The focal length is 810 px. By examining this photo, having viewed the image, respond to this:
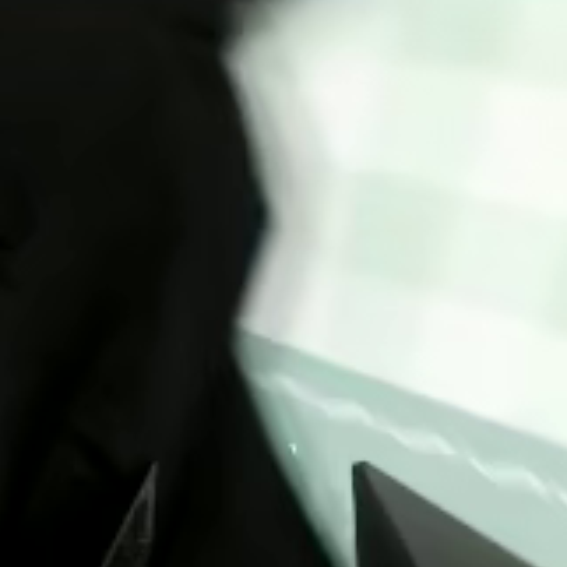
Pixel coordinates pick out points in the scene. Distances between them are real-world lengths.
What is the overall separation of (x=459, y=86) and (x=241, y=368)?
152 millimetres

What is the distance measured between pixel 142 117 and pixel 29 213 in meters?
0.06

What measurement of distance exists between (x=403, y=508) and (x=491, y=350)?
138 millimetres

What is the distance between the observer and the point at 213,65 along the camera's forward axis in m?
0.33

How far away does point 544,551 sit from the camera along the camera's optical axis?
0.969 feet

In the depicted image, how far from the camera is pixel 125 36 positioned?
0.32 metres

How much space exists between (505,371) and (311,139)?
11.3cm

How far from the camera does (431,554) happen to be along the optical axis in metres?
0.14

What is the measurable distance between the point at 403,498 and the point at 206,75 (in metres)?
0.21

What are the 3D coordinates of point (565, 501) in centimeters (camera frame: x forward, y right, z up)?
(28.6, 9.9, -7.7)

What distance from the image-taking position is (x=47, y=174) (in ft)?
1.09

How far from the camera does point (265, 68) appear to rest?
0.32 metres

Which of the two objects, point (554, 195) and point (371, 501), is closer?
point (371, 501)

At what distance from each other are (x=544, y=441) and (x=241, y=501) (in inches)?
5.36

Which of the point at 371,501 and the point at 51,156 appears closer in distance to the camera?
the point at 371,501

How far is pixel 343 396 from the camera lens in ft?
1.09

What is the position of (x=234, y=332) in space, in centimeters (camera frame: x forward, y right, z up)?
(35.2, -2.2, -2.2)

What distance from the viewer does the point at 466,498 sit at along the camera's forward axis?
0.31 metres

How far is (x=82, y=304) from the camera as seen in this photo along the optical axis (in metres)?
0.34

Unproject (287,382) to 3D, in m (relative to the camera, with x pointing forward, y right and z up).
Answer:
(0.347, 0.002, -0.043)

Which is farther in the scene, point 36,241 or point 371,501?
point 36,241
